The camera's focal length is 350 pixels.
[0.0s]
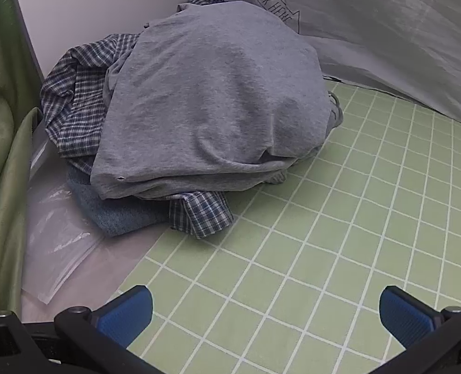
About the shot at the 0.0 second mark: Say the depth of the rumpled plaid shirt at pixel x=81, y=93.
415 millimeters.
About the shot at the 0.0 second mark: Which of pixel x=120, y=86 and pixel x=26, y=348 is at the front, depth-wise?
Pixel x=26, y=348.
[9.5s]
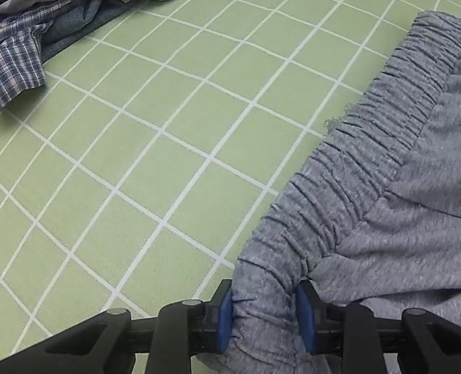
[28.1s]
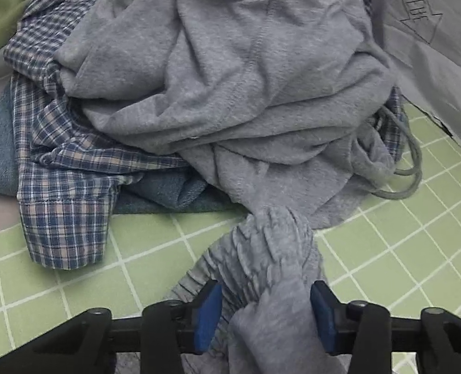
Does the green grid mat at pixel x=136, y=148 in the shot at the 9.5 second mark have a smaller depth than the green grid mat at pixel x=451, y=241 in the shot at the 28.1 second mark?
Yep.
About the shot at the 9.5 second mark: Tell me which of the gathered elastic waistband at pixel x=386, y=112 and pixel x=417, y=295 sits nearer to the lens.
Pixel x=417, y=295.
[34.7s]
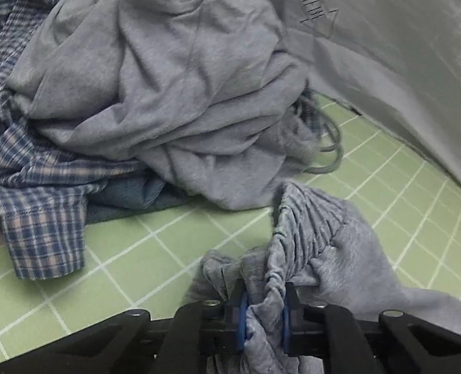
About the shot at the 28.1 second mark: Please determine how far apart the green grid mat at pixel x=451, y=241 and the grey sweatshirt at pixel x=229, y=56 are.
235 millimeters.
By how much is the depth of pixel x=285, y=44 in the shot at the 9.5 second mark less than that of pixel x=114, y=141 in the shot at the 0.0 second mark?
109 millimeters.
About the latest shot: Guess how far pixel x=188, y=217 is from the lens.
262 millimeters.
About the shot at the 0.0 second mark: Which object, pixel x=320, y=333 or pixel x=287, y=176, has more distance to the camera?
Pixel x=287, y=176.
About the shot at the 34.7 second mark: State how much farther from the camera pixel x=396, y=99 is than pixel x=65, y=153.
183 millimeters.
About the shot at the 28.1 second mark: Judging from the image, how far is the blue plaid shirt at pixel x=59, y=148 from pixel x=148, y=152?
60 millimeters.
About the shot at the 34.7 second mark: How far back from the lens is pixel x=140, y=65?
230 millimeters.
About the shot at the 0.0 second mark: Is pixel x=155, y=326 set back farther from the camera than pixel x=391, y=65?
Nope.
